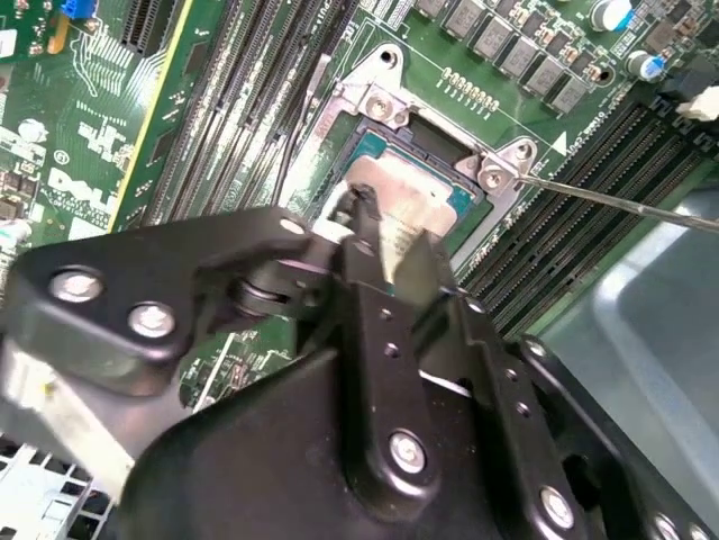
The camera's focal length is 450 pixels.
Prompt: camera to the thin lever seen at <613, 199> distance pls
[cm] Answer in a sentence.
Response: The range from the camera to the thin lever seen at <613, 199> is 11.5 centimetres.

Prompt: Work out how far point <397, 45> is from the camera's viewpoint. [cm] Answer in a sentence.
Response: The distance from the camera to point <397, 45> is 13.7 centimetres.

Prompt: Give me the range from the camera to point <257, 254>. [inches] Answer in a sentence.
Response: The estimated depth of point <257, 254> from the camera is 4.0 inches.

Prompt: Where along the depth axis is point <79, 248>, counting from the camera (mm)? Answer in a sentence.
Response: Measured from the camera, point <79, 248> is 73 millimetres away.

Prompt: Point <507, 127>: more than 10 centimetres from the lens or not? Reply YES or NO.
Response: YES

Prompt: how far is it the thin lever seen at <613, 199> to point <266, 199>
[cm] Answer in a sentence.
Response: The thin lever seen at <613, 199> and point <266, 199> are 11.2 centimetres apart.

